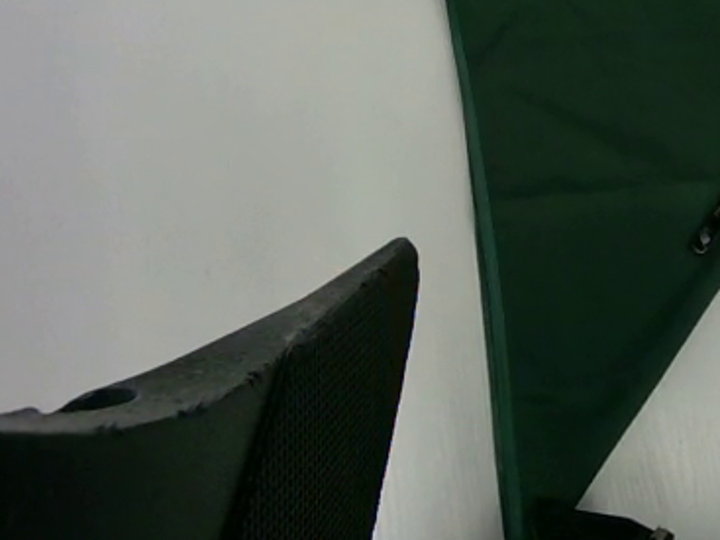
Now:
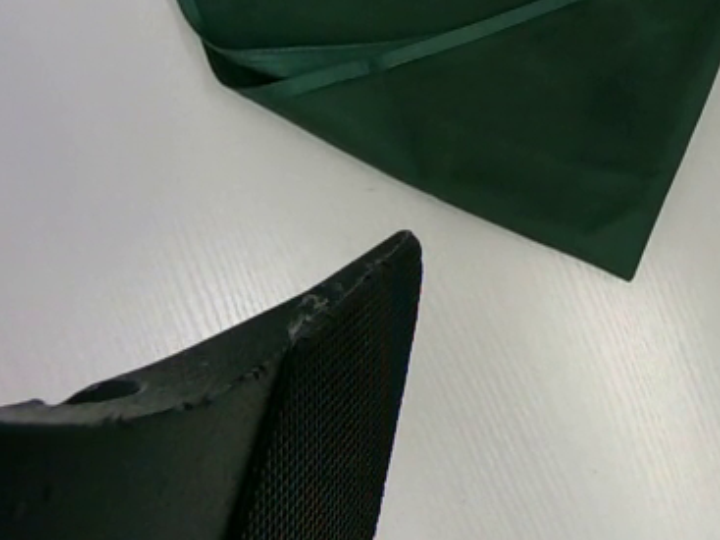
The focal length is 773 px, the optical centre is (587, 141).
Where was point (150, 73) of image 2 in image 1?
[422, 74]
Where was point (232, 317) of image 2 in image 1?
[439, 248]
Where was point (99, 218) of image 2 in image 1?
[368, 161]
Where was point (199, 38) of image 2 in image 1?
[457, 57]
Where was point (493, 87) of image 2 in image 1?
[649, 127]
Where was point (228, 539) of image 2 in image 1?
on the gripper
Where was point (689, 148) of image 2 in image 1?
out of view
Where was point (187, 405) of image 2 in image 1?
on the gripper
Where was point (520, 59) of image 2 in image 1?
[671, 112]
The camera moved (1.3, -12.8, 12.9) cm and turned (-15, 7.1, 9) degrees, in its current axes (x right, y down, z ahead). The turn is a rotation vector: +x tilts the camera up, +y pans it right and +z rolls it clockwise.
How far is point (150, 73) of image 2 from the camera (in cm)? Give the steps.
Match in image 1: (422, 74)
Lens distortion: small
With the camera's turn undone = (422, 74) rotated by (15, -7.1, -9) degrees = (280, -108)
Parallax in y = -108 - 73 = -181 px
Pixels from centre = -108 - 141 = -249 px
Depth = (focal length * move down - pixels from centre * move ahead) / parallax = (773 * (-12.8) - (-249) * 12.9) / (-181) = (-9894.4 - (-3212.1)) / (-181) = -6682.3 / (-181) = 36.9 cm
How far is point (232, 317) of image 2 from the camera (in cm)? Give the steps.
Match in image 1: (439, 248)
Lens distortion: small
With the camera's turn undone = (439, 248) rotated by (15, -7.1, -9) degrees = (341, 75)
Parallax in y = 75 - 317 = -242 px
Pixels from centre = 75 - 141 = -66 px
Depth = (focal length * move down - pixels from centre * move ahead) / parallax = (773 * (-12.8) - (-66) * 12.9) / (-242) = (-9894.4 - (-851.4)) / (-242) = -9043 / (-242) = 37.4 cm
